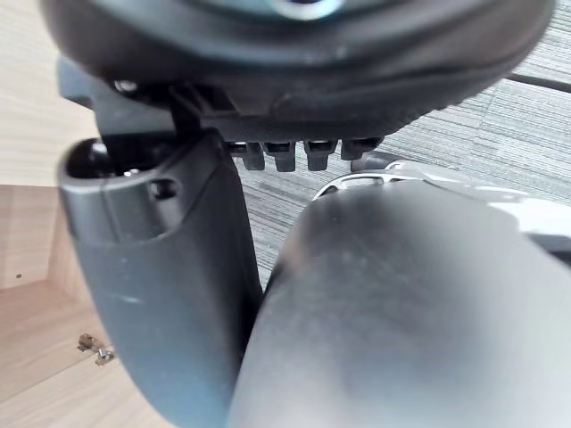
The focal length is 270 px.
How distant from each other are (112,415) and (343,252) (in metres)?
0.703

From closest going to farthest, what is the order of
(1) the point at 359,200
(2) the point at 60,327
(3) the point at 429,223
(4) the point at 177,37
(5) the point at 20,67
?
(4) the point at 177,37 < (3) the point at 429,223 < (1) the point at 359,200 < (5) the point at 20,67 < (2) the point at 60,327

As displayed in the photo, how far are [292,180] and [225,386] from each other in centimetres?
60.0

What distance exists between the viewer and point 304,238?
0.111m

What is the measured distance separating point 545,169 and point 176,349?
2.212 ft

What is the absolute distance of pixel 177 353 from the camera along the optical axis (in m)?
0.059

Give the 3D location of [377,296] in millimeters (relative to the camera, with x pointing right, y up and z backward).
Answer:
(23, -21, -71)

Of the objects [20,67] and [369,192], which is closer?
[369,192]

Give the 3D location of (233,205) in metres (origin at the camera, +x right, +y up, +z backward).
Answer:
(-0.014, 0.003, -0.062)

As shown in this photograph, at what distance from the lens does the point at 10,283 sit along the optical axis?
695 millimetres

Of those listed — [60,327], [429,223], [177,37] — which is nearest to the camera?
[177,37]

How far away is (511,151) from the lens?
51.1 centimetres

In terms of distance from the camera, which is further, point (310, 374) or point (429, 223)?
point (429, 223)

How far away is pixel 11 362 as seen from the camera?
0.517m

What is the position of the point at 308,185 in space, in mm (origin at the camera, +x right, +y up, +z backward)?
(39, 76, -640)

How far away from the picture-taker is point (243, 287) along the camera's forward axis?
0.066 meters

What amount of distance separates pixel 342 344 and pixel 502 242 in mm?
85

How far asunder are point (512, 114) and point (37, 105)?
2.566 feet

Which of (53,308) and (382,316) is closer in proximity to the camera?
(382,316)

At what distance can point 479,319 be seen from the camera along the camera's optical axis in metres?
0.070

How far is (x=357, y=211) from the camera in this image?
122 mm

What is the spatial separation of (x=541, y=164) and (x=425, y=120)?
22.4cm

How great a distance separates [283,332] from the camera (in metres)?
0.068
